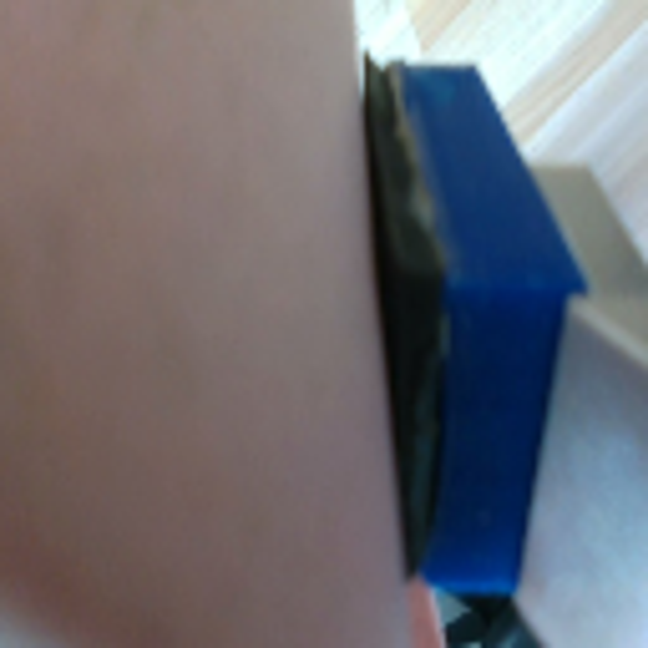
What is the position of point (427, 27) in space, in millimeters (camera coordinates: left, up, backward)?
(-76, 163, -464)

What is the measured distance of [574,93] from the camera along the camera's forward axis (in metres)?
0.508

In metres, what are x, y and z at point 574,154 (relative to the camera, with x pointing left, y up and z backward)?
(-0.210, 0.106, -0.529)

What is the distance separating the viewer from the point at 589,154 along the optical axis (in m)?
0.532

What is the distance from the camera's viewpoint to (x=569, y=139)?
1.715 feet

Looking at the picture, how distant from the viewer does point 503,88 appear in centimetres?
49.5

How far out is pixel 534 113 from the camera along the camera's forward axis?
1.667 feet

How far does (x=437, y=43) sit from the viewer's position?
470 millimetres

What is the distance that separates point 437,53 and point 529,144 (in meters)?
0.103

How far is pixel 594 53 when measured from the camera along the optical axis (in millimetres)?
497

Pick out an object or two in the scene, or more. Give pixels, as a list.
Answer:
- pink wall [179, 306]

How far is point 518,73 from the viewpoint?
49.1 centimetres

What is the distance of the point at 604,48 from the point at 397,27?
0.172 meters

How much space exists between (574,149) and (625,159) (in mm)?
50
